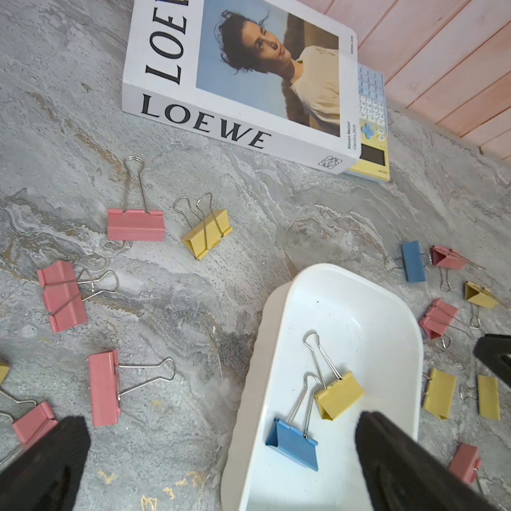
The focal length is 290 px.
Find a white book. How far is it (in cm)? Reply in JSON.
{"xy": [242, 71], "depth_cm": 29.6}
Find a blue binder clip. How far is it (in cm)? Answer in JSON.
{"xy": [290, 440], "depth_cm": 27.1}
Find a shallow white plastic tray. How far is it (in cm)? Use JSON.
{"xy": [361, 318], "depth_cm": 31.8}
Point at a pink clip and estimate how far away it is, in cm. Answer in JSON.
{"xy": [466, 462], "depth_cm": 34.7}
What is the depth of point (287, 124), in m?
0.306
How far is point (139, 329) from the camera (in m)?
0.259
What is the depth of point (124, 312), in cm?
25.7
